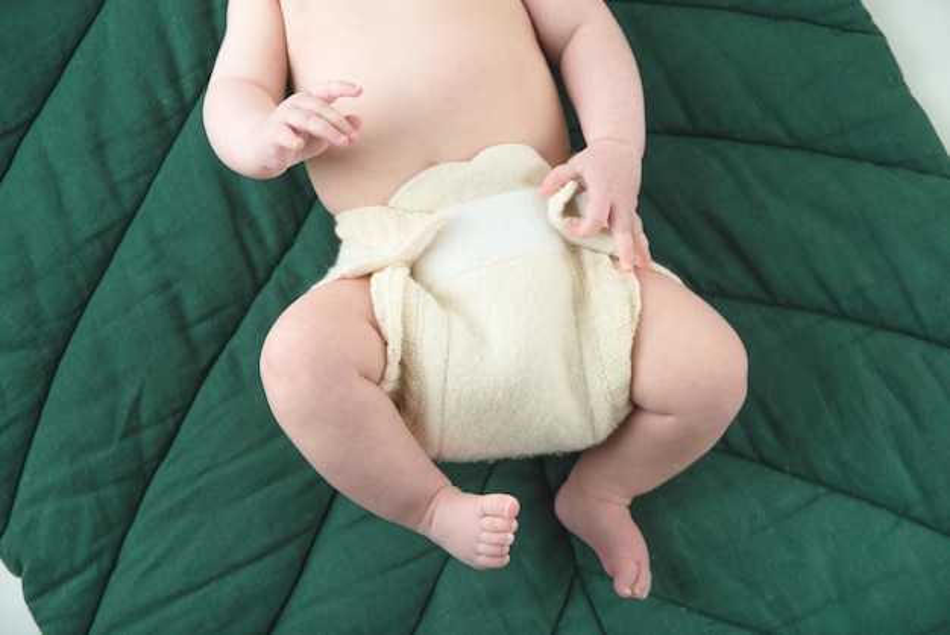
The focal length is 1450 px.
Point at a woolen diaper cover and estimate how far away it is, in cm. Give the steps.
Location: (493, 309)
Opposite edges: (415, 178), (578, 448)
Span in pixels = √((578 - 415)² + (448 - 178)²) = 315 px
Actual span ≈ 22.5 cm
Distance = focal length × actual span / span in pixels = 1450 × 22.5 / 315 = 103.6 cm
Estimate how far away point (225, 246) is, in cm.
116.9
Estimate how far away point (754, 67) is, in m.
1.198
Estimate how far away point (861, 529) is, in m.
1.088
